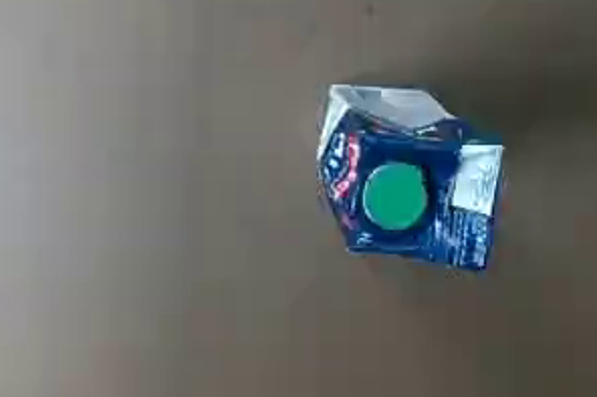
How wide must the gripper open to fit around the green cap located at (398, 186)? Answer: Around 3.2 cm.
What's the camera depth reading for the green cap located at (398, 186)? Answer: Around 39.6 cm.
